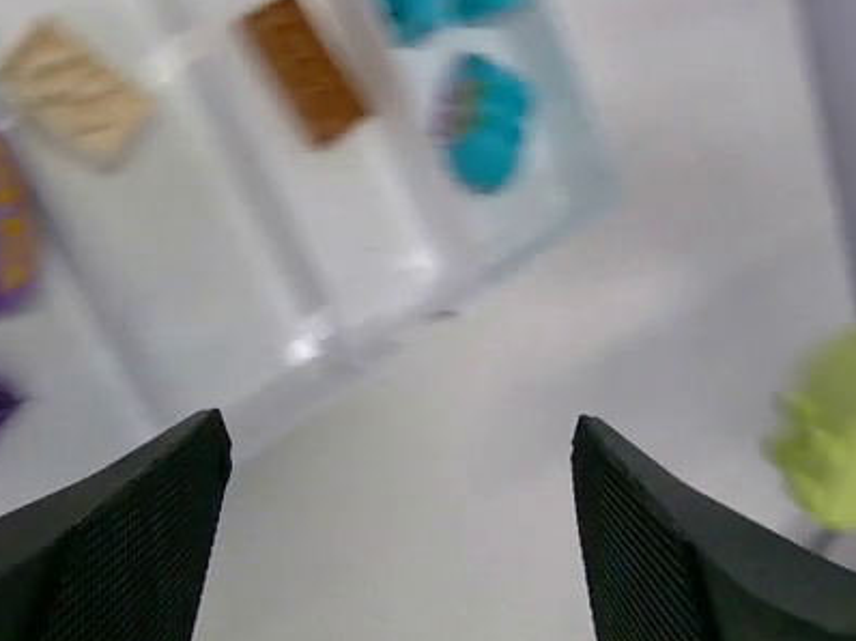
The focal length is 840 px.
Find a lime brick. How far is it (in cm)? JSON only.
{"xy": [852, 431], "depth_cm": 22.1}
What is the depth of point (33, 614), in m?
0.076
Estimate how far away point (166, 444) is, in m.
0.126
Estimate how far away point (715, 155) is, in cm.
62.8
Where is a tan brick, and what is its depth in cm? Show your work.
Location: (72, 89)
Endpoints: (43, 134), (103, 59)
Size in the image = sqrt((103 - 43)**2 + (134 - 59)**2) = 96 px
Real size ~ 3.9 cm
Distance from the camera = focal length * real size / size in the image = 840 * 3.9 / 96 = 34.1 cm
